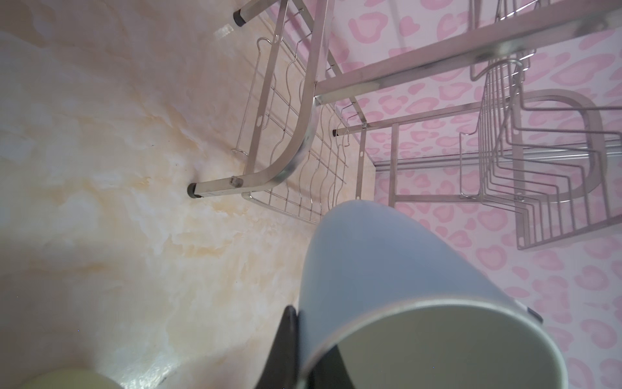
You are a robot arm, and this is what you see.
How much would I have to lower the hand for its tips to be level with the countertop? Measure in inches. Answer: The tips are 7 inches up.
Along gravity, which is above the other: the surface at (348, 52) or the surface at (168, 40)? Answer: It's the surface at (348, 52).
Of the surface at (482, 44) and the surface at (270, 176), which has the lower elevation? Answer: It's the surface at (270, 176).
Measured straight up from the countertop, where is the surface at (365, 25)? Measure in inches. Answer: Its height is 5 inches.
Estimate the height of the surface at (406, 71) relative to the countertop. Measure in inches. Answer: It's 9 inches up.
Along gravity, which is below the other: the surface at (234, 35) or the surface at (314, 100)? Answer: The surface at (234, 35) is lower.
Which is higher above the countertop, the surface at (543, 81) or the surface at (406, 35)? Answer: It's the surface at (543, 81).
